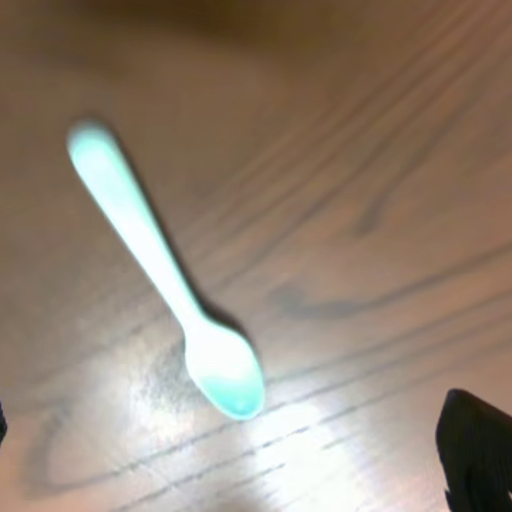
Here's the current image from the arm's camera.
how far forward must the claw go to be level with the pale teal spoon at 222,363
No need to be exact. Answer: 12cm
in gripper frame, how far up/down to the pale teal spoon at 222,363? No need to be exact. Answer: 8cm down
